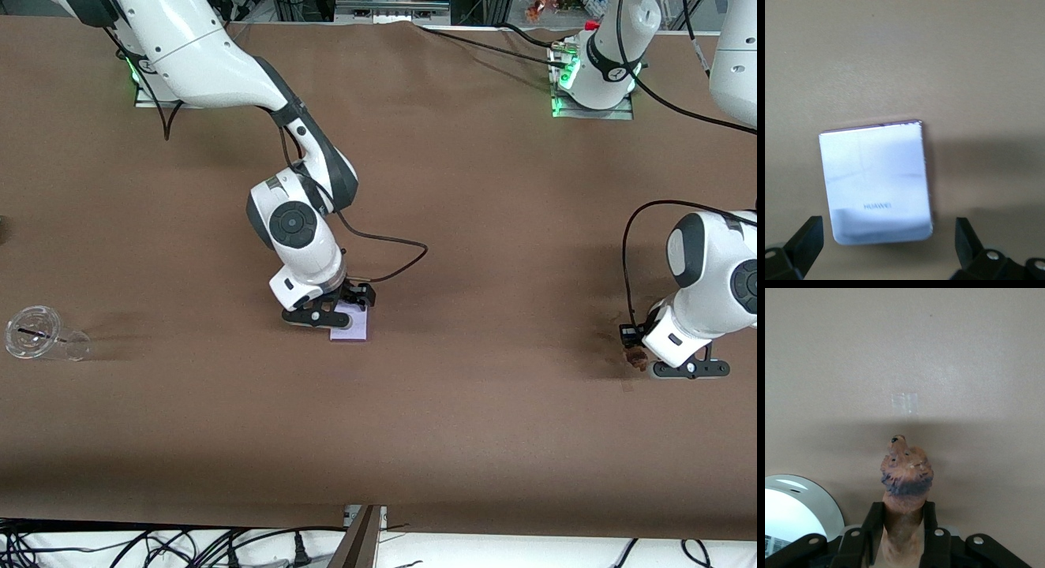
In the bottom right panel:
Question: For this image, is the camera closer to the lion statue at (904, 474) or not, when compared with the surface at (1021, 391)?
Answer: yes

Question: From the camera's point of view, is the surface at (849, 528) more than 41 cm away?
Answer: no

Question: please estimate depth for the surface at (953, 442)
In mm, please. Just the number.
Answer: 211

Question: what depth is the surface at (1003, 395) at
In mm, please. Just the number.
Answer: 204

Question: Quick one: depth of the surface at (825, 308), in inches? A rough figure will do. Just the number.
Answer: 8

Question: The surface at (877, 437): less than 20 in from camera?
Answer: yes

